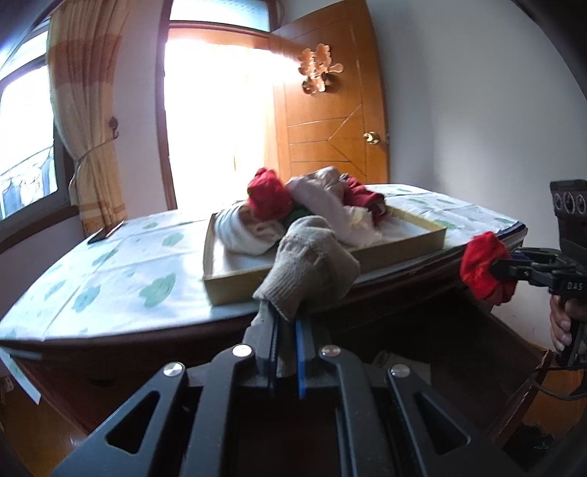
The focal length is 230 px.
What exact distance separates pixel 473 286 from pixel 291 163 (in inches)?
45.43

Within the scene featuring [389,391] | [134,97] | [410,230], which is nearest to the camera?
[389,391]

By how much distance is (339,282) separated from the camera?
108 mm

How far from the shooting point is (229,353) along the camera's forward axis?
0.07 metres

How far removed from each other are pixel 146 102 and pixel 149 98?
0.02 meters

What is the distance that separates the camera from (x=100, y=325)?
0.433ft

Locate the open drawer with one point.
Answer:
[421, 330]

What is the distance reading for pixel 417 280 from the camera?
183 mm

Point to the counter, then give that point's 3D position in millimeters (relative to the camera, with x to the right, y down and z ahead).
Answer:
[121, 264], at (-223, 19, 241)

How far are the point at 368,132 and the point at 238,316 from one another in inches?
35.94

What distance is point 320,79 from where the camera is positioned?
826 mm

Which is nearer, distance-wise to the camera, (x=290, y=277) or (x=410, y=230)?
(x=290, y=277)

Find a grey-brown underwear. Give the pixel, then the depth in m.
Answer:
[306, 258], 0.105 m

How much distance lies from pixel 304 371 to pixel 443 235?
23.0 centimetres

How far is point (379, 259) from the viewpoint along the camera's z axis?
0.19 meters

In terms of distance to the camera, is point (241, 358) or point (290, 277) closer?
point (241, 358)

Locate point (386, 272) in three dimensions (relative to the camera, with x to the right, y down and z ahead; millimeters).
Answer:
(84, 19, 181)

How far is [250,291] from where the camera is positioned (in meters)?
0.16

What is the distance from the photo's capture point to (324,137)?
3.142ft

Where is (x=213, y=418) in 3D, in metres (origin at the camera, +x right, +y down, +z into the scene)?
(-0.019, 0.042, 0.043)
